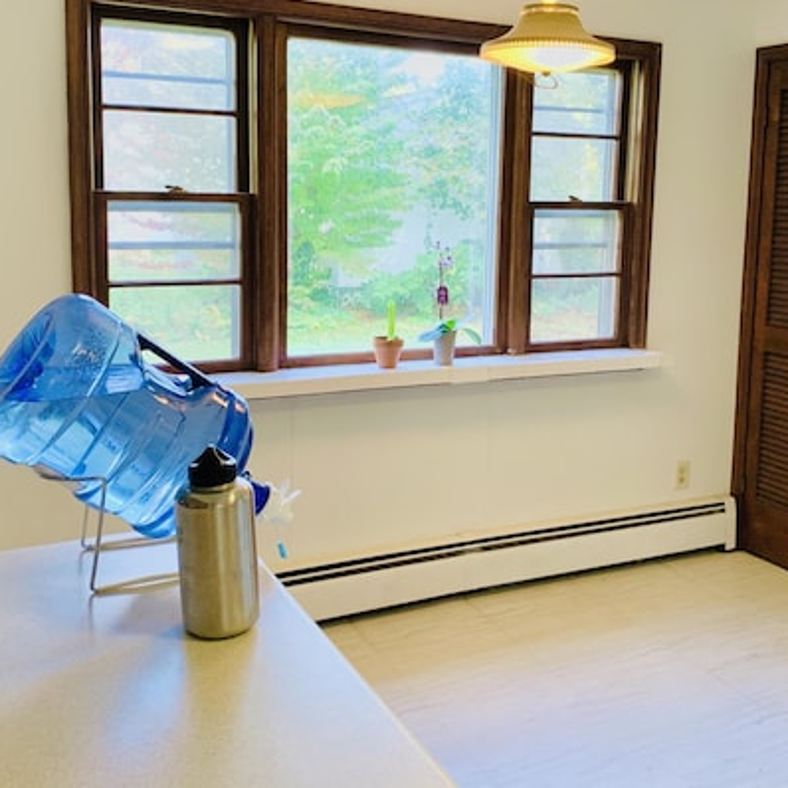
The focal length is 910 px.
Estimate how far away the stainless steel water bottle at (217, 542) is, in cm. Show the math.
Edges: (212, 446), (221, 640)
Actual span ≈ 28.9 cm
Apparent span = √((221 - 212)² + (640 - 446)²) = 194 px
Depth = focal length · actual span / apparent span = 910 · 28.9 / 194 = 135.6 cm
